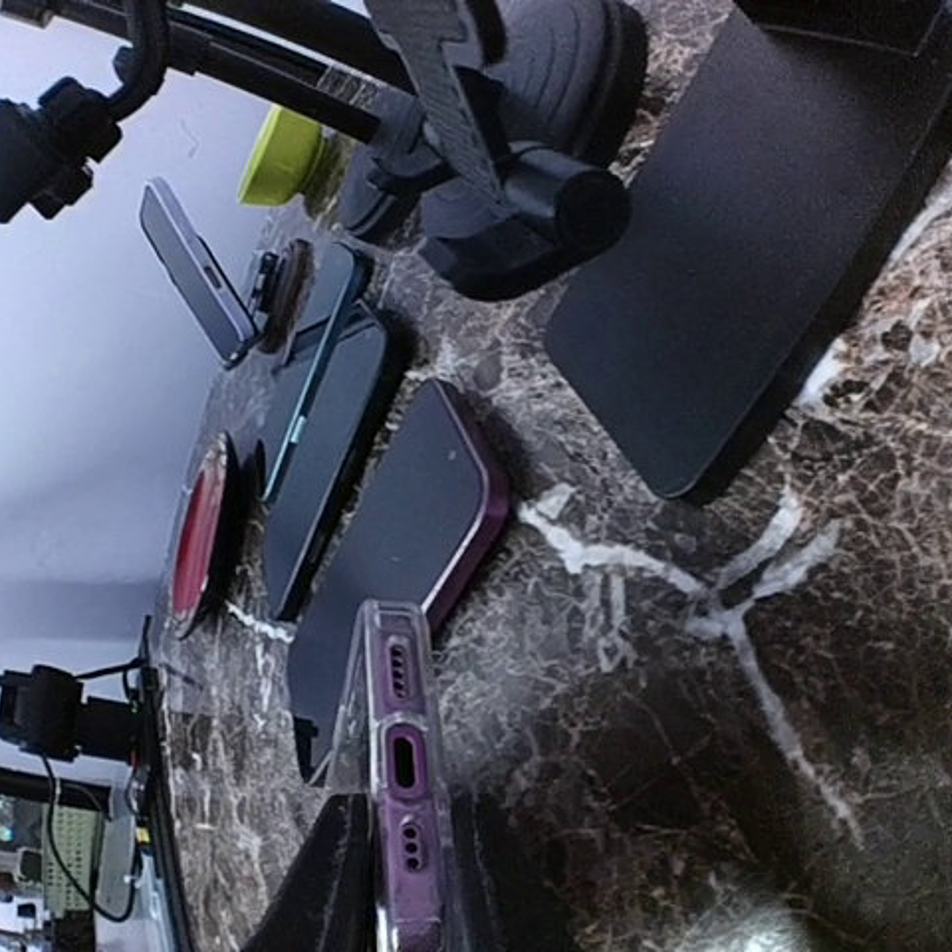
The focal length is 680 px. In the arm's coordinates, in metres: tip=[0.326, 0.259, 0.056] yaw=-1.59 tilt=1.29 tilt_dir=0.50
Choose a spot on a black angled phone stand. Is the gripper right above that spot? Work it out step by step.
Black angled phone stand: pixel (804, 147)
Spot straight below the gripper: (629, 814)
Offset right in the picture ≈ 0.082 m
Offset up in the picture ≈ 0.105 m
Picture right, in the arm's axes = (cos(yaw), sin(yaw)) = (cos(-1.59), sin(-1.59)) = (-0.019, -1.000)
Picture up, in the arm's axes = (-sin(yaw), cos(yaw)) = (1.000, -0.019)
Move = offset right * picture right + offset up * picture up = 0.082 * (-0.019, -1.000) + 0.105 * (1.000, -0.019) = (0.103, -0.084) m
Target = tip + move = (0.326, 0.259) + (0.103, -0.084) = (0.429, 0.175) m
Length of the move = sqrt(0.103^2 + (-0.084)^2) = 0.133 m
Lined up (within 0.02 m)? 0.133 >= 0.02, so no
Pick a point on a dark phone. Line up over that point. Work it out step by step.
Dark phone: pixel (371, 356)
Spot straight below the gripper: (629, 814)
Offset right in the picture ≈ -0.093 m
Offset up in the picture ≈ 0.177 m
Picture right, in the arm's axes = (cos(yaw), sin(yaw)) = (cos(-1.59), sin(-1.59)) = (-0.019, -1.000)
Picture up, in the arm's axes = (-sin(yaw), cos(yaw)) = (1.000, -0.019)
Move = offset right * picture right + offset up * picture up = -0.093 * (-0.019, -1.000) + 0.177 * (1.000, -0.019) = (0.179, 0.090) m
Target = tip + move = (0.326, 0.259) + (0.179, 0.090) = (0.505, 0.349) m
Length of the move = sqrt(0.179^2 + 0.090^2) = 0.200 m
Already lined up (within 0.02 m)? 0.200 >= 0.02, so no
